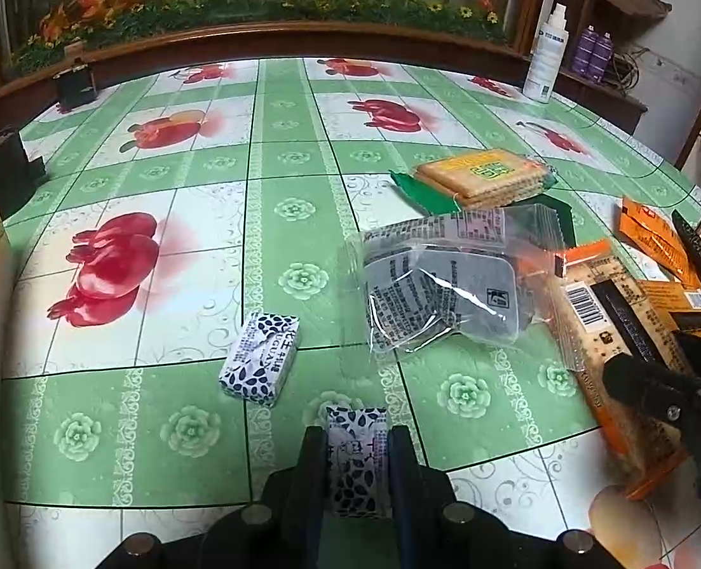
Operator: Estimate the camera's range to the matching candy located at (x=260, y=358). Tell me briefly.
Robot: The camera is 0.130m from the matching candy located at (x=260, y=358).
Operator: Tell me: the green-checked worktop located at (x=291, y=119) or the spot at (x=635, y=504), which is nearer the camera? Tell me briefly.
Robot: the spot at (x=635, y=504)
Operator: how far is the matching candy located at (x=260, y=358) from the small blue-and-white patterned candy located at (x=356, y=461) in real life
Tell me briefly.
Robot: Around 0.049m.
Operator: Answer this for the image: the small blue-and-white patterned candy located at (x=356, y=461) closer to the camera than the spot at (x=325, y=46)?
Robot: Yes.
Operator: How far into the scene is the spot at (x=279, y=112), counting from the camera? Tell me briefly.
Robot: 0.333m.
